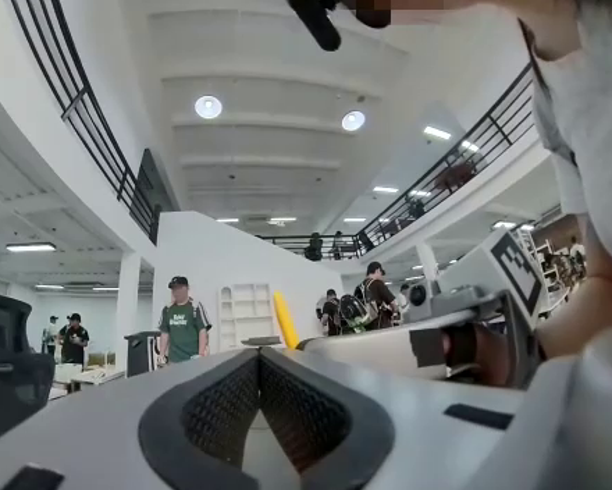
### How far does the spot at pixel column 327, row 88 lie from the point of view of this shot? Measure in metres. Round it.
4.0 metres.

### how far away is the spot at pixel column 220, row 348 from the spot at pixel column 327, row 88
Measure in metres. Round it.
5.6 metres.

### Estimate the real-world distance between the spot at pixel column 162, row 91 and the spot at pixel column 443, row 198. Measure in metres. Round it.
6.4 metres.

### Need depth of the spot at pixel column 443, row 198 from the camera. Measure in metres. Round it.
4.6 metres.

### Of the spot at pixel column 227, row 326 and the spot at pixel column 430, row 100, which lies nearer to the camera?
The spot at pixel column 227, row 326.

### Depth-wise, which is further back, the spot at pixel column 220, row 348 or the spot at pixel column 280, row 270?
The spot at pixel column 280, row 270.

